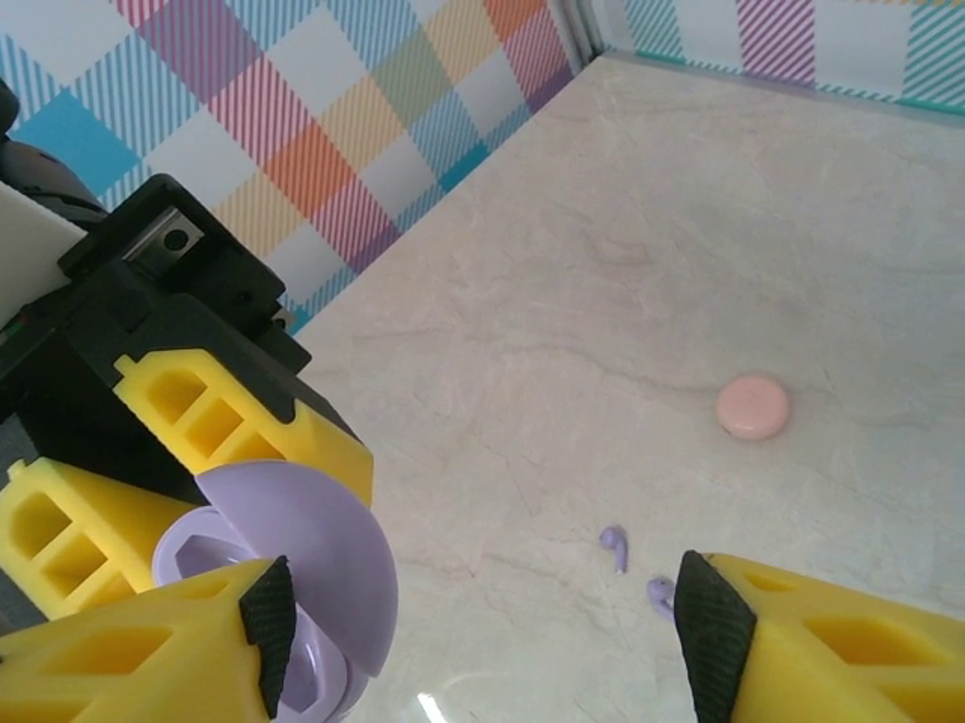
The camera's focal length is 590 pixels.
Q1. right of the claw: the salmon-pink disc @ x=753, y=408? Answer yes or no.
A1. Yes.

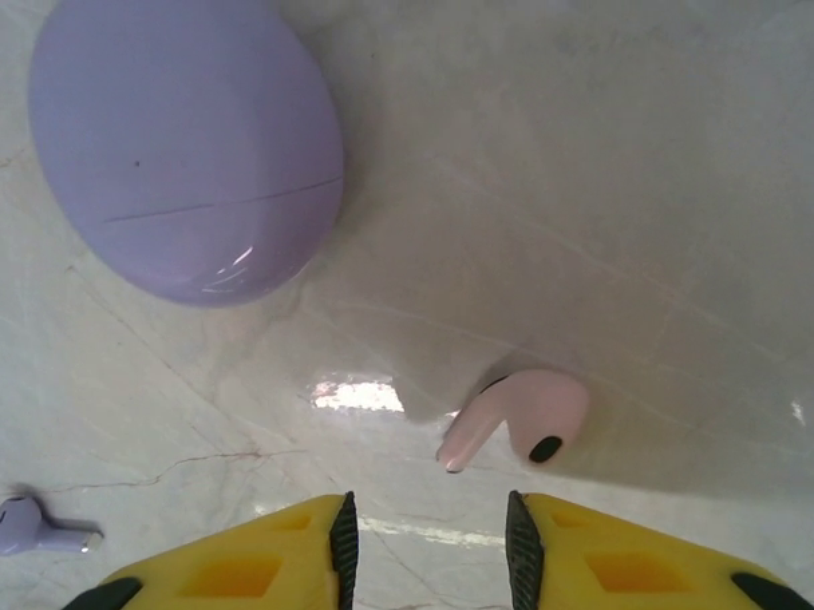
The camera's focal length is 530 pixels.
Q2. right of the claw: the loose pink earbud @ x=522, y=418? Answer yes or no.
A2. Yes.

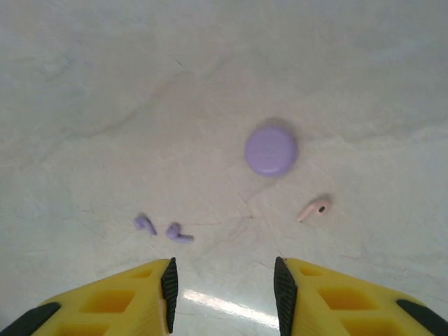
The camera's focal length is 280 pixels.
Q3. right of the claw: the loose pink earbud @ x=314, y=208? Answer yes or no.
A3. Yes.

